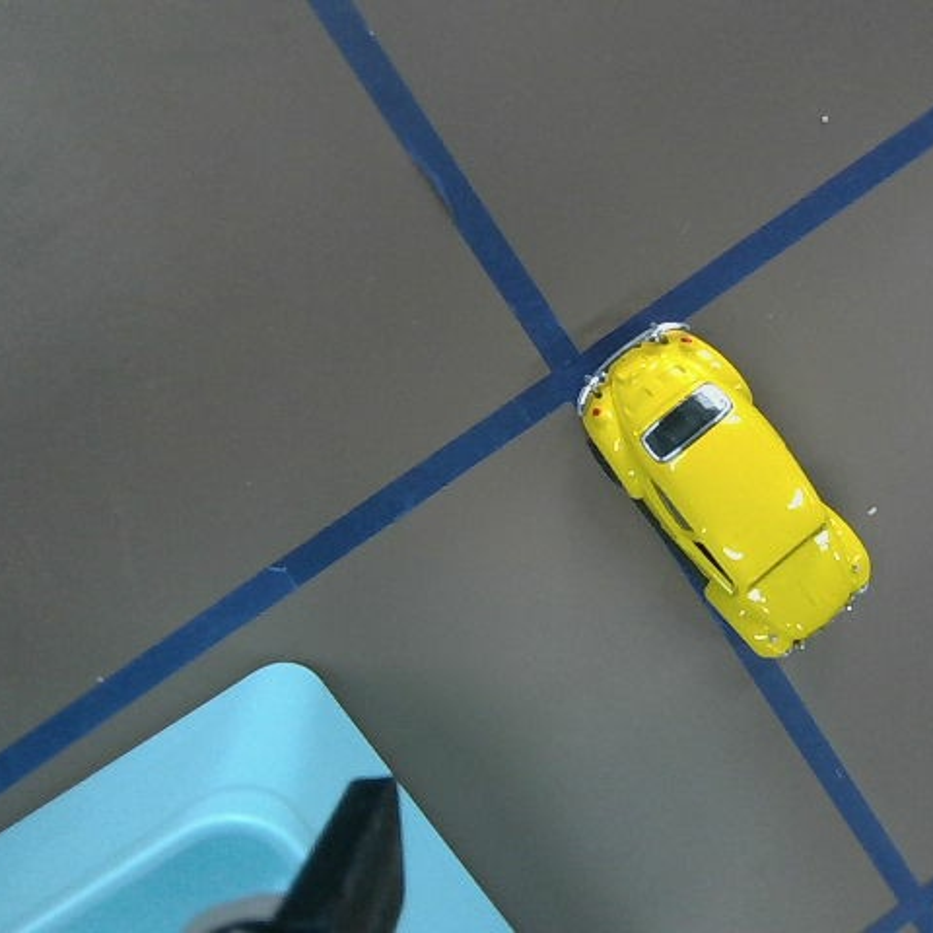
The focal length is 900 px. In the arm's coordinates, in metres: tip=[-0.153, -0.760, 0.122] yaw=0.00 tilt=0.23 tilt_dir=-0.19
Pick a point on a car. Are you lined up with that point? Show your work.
Car: at (679, 432)
Spot straight below the gripper: (553, 596)
Error right in the image ~ 0.030 m
Error up in the image ~ 0.053 m
Image right, in the arm's axes = (cos(yaw), sin(yaw)) = (cos(0.00), sin(0.00)) = (1.000, 0.000)
Image up, in the arm's axes = (-sin(yaw), cos(yaw)) = (0.000, 1.000)
Move = error right * image right + error up * image up = 0.030 * (1.000, 0.000) + 0.053 * (0.000, 1.000) = (0.030, 0.053) m
Target = tip + move = (-0.153, -0.760) + (0.030, 0.053) = (-0.123, -0.707) m
Length of the move = sqrt(0.030**2 + 0.053**2) = 0.061 m
Lined up (within 0.02 m)? 0.061 >= 0.02, so no
